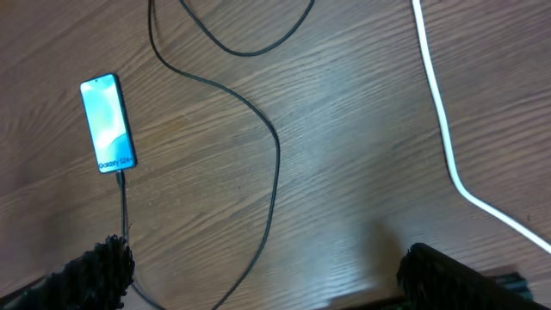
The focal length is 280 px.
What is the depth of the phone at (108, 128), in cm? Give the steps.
Real size ≈ 15.8 cm
Edge pixels: (97, 77), (118, 170)
Size in the image = √((118 − 97)² + (170 − 77)²) = 95 px
Distance = focal length × real size / size in the image = 280 × 15.8 / 95 = 46.6 cm
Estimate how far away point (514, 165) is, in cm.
33.6
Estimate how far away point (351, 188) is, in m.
0.385
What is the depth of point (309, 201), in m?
0.401
